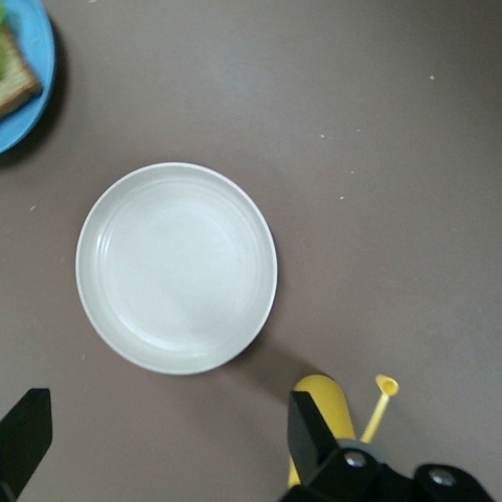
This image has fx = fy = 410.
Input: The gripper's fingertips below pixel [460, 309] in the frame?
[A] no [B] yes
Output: B
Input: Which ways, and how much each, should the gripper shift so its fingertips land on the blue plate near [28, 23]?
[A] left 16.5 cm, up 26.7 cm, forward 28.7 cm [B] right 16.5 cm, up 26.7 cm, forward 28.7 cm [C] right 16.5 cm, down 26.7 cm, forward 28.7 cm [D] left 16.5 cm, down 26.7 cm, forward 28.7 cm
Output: A
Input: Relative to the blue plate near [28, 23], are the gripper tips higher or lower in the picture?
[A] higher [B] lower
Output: B
